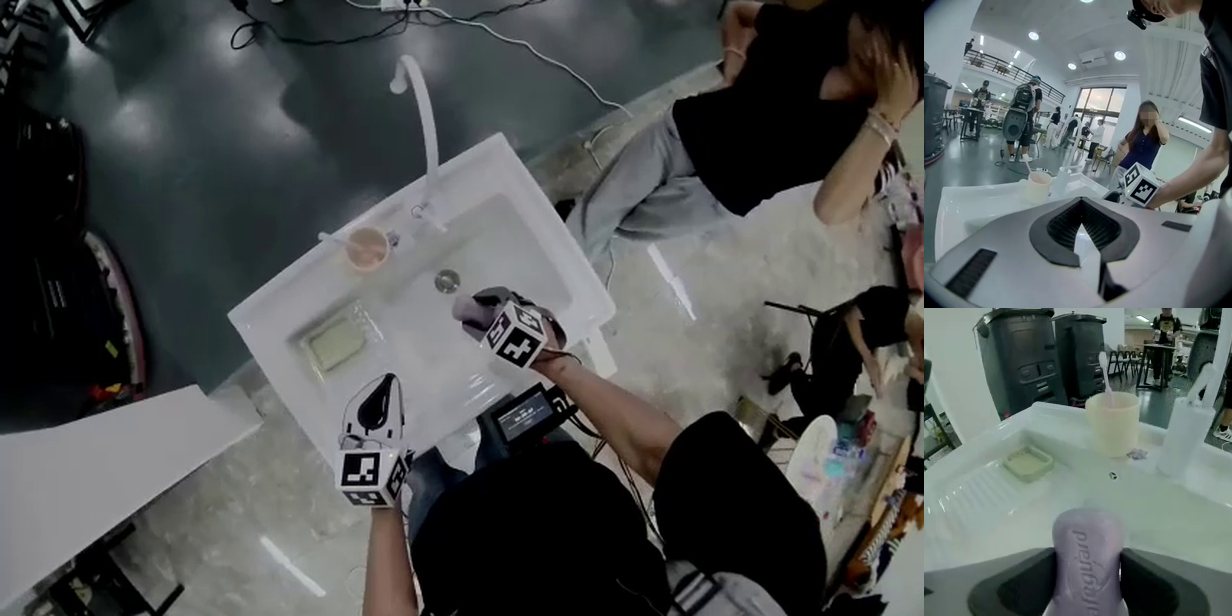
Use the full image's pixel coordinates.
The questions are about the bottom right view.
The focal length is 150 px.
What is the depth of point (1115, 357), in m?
2.681
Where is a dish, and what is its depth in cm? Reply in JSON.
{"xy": [1028, 462], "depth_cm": 34.0}
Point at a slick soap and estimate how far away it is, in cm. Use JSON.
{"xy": [1086, 565], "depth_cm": 8.1}
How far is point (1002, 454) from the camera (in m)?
0.354
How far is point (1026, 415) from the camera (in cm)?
40.9
